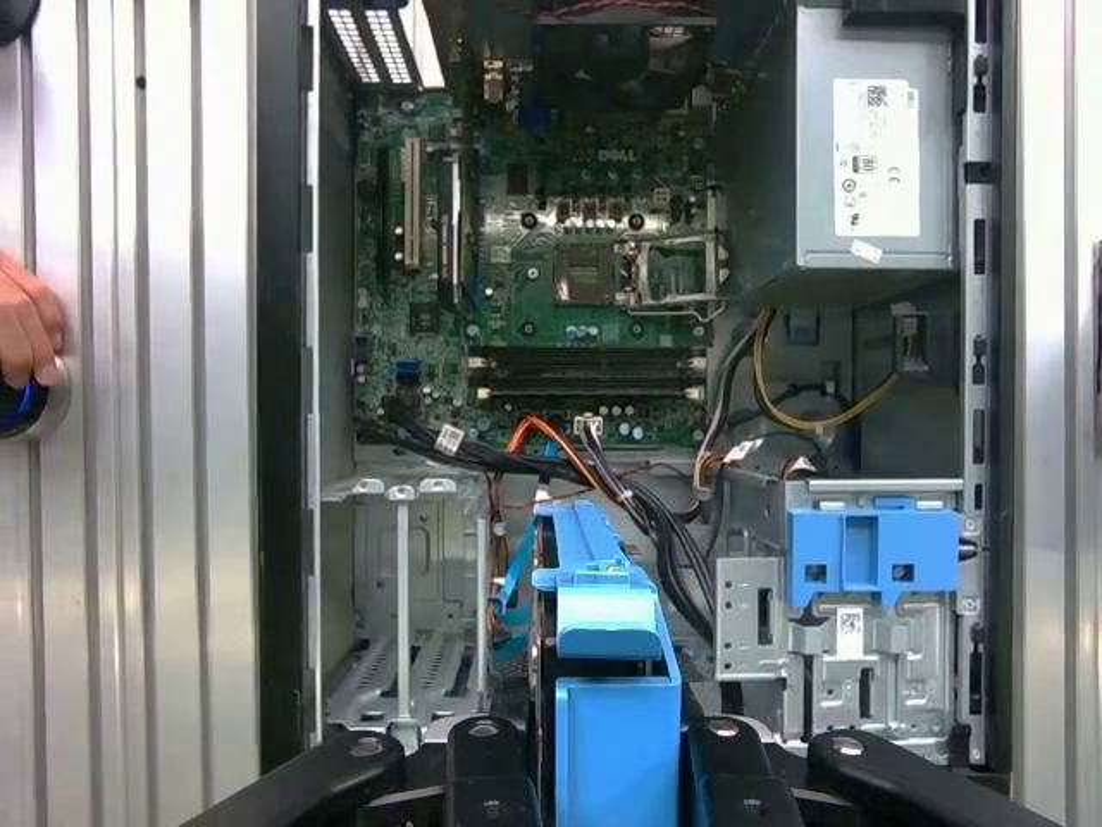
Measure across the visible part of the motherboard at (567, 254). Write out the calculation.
True size ≈ 24.9 cm
Edges: (359, 251), (726, 258)
Size in the image = √((726 − 359)² + (258 − 251)²) = 367 px
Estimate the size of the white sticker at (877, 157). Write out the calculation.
True size ≈ 7.8 cm
Edges: (877, 80), (877, 236)
Size in the image = 236 − 80 = 156 px
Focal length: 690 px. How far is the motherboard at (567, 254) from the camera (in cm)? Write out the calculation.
Depth = focal length × true size / size in the image = 690 × 24.9 / 367 = 46.8 cm
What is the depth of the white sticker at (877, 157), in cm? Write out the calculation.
Depth = focal length × true size / size in the image = 690 × 7.8 / 156 = 34.5 cm
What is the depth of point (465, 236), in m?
0.409
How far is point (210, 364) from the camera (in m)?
0.489
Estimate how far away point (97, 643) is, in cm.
48.8
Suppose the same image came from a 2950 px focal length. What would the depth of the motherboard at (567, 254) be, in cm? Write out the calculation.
Depth = focal length × true size / size in the image = 2950 × 24.9 / 367 = 200.1 cm
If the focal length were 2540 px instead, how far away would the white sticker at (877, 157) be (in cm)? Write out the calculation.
Depth = focal length × true size / size in the image = 2540 × 7.8 / 156 = 127.0 cm
